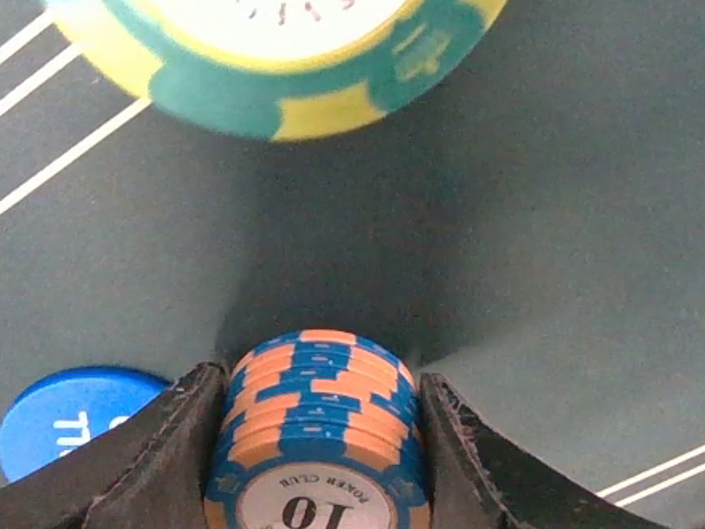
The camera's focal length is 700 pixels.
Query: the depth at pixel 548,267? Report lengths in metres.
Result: about 0.148m
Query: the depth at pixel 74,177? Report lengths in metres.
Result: about 0.128m
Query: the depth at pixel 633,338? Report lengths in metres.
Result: about 0.160m
